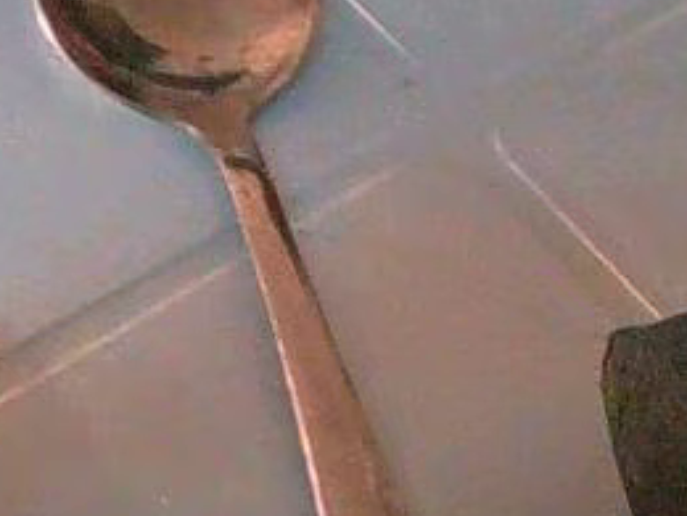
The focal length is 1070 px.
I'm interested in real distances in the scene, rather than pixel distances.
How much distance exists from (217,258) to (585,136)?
57 mm

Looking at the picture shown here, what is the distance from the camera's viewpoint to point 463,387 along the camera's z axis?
0.404 feet

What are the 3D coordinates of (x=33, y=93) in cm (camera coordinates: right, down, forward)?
(-4.5, -2.4, 15.1)

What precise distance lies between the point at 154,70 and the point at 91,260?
1.30 inches

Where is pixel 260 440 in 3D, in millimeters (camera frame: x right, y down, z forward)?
(-9, 20, 117)

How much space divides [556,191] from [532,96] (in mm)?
20

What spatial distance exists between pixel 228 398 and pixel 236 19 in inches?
2.50

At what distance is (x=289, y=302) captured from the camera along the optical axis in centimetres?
13.0

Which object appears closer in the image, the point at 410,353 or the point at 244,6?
the point at 410,353

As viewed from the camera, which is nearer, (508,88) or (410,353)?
(410,353)

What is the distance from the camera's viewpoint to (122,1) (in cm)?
15.3

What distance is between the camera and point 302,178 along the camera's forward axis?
145 millimetres

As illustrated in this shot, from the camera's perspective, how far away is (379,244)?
138 mm

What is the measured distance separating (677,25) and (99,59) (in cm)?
9.1

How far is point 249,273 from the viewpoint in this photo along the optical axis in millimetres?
133

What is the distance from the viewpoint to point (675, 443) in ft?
0.293

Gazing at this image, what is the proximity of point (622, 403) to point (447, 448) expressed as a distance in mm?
24

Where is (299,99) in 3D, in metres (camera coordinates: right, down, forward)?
(-0.007, -0.023, 0.155)

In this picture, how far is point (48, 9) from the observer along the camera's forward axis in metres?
0.150

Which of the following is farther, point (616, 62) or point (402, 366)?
point (616, 62)

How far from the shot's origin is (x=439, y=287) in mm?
134
